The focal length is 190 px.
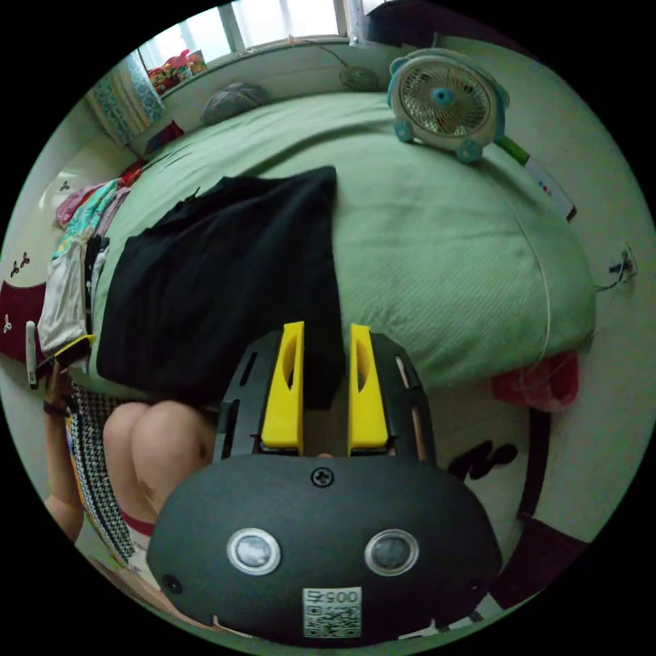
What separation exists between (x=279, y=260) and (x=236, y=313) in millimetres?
87

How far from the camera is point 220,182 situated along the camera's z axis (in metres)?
0.28

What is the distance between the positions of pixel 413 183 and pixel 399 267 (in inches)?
7.48

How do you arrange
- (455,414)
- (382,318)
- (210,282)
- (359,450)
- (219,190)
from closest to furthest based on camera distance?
(359,450)
(382,318)
(210,282)
(219,190)
(455,414)

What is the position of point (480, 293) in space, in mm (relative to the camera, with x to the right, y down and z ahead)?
(207, -53, 205)

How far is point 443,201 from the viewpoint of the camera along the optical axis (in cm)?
24.5

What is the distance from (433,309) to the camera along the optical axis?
21.1cm

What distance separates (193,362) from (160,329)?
0.321 feet

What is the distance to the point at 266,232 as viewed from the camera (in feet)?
0.81

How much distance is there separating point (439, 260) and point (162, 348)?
0.43m

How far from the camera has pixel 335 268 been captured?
224 millimetres

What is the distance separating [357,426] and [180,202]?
53.9 centimetres

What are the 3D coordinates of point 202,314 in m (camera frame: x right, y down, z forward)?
(-0.174, -0.026, 0.237)

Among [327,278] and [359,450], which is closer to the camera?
[359,450]

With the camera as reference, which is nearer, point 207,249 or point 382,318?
point 382,318

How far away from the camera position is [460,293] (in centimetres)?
21.1

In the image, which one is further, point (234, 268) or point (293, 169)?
point (293, 169)

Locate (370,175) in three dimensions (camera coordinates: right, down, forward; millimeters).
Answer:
(76, -272, 262)

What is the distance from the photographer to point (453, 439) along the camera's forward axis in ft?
1.94

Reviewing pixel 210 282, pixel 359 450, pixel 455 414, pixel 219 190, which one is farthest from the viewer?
pixel 455 414

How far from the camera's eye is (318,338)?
0.21 m

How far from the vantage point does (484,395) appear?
614 millimetres

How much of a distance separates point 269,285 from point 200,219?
0.23 meters
